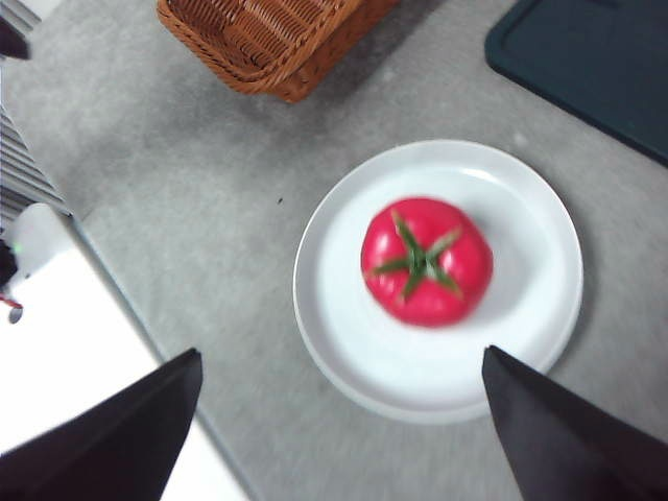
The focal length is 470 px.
Taking depth into account, what's the distance between the spot at (457, 483) and the spot at (94, 332), in centimetres?
=> 31.8
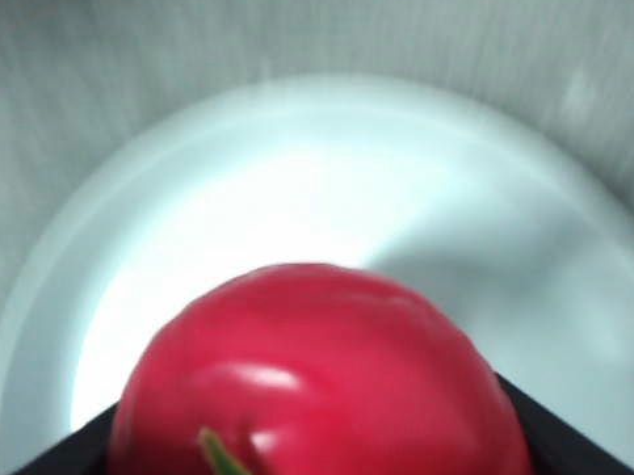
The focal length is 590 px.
Taking depth into account, what's the distance between the spot at (84, 135) and the spot at (559, 46), in centimetres?
=> 14.4
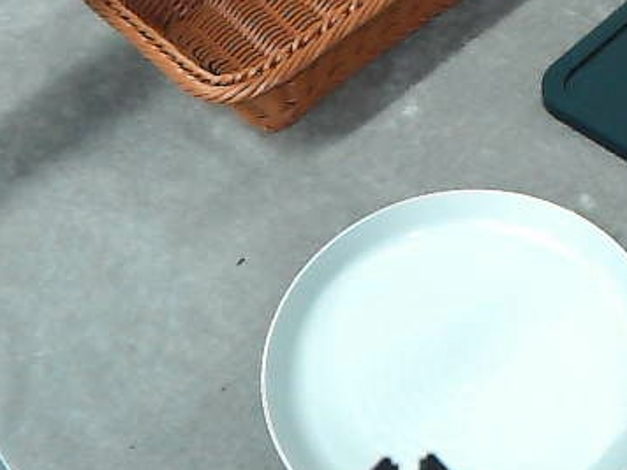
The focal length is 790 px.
Taking depth into account, what's the distance between the spot at (376, 50) and the spot at (553, 419), in centimetres?
=> 26.2
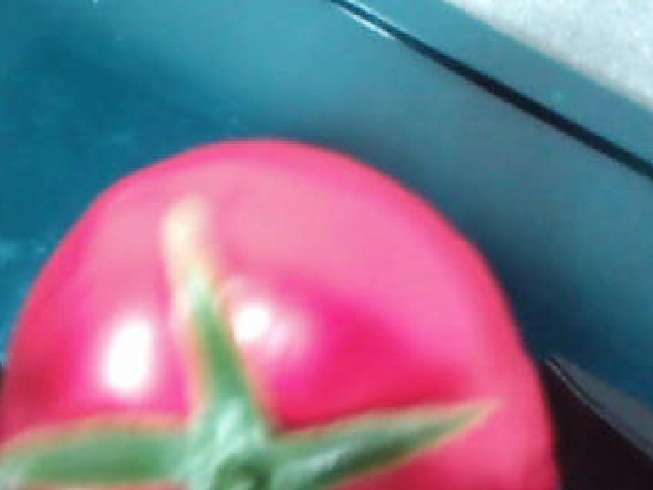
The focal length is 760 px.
Taking depth into account, what's the distance between the spot at (372, 336) and the spot at (53, 480), in centimetres?
=> 3.8
